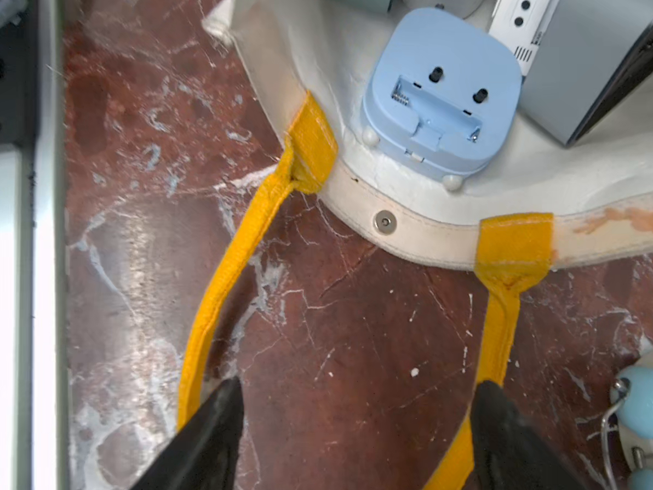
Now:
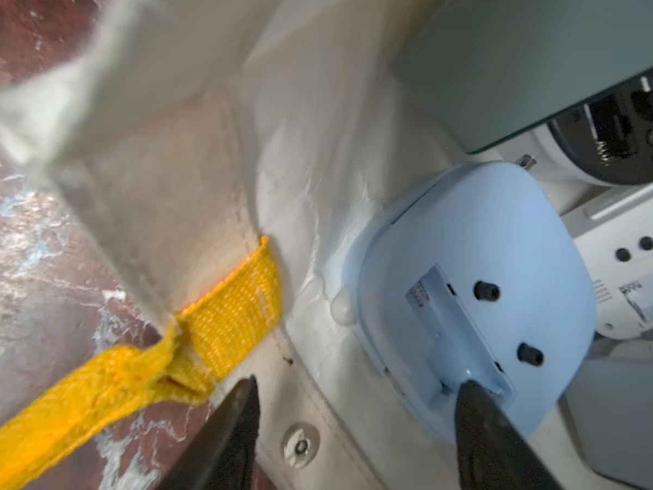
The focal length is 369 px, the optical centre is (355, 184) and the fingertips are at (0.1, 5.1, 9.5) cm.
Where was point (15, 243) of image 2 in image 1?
[161, 180]
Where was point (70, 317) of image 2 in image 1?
[204, 205]
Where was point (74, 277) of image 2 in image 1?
[196, 185]
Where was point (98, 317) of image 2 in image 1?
[217, 199]
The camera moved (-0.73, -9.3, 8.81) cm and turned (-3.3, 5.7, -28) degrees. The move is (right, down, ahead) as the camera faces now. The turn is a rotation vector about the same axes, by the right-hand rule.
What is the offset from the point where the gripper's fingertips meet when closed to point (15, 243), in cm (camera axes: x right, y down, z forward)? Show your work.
Match in image 1: (161, 180)
Lens distortion: small
With the camera's turn undone = (161, 180) rotated by (3.3, -5.7, 28) degrees = (143, 53)
Shift in y = 53 − 243 = -190 px
Pixels from centre = 53 − 184 = -131 px
Depth = (focal length × move down − pixels from centre × move ahead) ÷ shift = (369 × (-9.3) − (-131) × 8.81) ÷ (-190) = (-3431.7 − (-1154.11)) ÷ (-190) = -2277.59 ÷ (-190) = 12.0 cm
Right of the camera = (x − centre x) × depth ÷ focal length = (15 − 355) × 12.0 ÷ 369 = -11.1 cm
Down from the camera = (y − centre y) × depth ÷ focal length = (243 − 184) × 12.0 ÷ 369 = 1.9 cm
From the fingertips = (right, down, depth) − fingertips = (-11.1, 1.9, 12.0) − (0.1, 5.1, 9.5) = (-11.2, -3.2, 2.5) cm
Between the fingers? no
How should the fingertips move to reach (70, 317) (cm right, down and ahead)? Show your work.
Match in image 1: (204, 205)
Lens distortion: small
With the camera's turn undone = (204, 205) rotated by (3.3, -5.7, 28) degrees = (173, 99)
Shift in y = 99 − 317 = -218 px
Pixels from centre = 99 − 184 = -85 px
Depth = (focal length × move down − pixels from centre × move ahead) ÷ shift = (369 × (-9.3) − (-85) × 8.81) ÷ (-218) = (-3431.7 − (-748.85)) ÷ (-218) = -2682.85 ÷ (-218) = 12.3 cm
Right of the camera ≈ -9.5 cm
Down from the camera ≈ 4.1 cm
From the fingertips = (right, down, depth) − fingertips = (-9.5, 4.1, 12.3) − (0.1, 5.1, 9.5) = (-9.6, -1.0, 2.8) cm
Between the fingers? no
